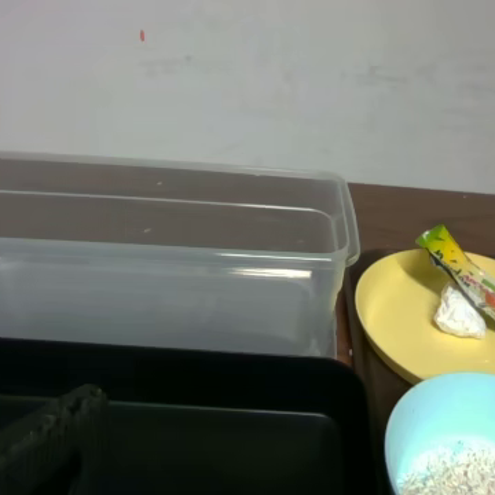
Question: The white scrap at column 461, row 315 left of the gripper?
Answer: no

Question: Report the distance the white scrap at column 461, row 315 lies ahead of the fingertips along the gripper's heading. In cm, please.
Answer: Estimated 22.4 centimetres.

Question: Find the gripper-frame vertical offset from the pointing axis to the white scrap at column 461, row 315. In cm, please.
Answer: Go 13.1 centimetres down.

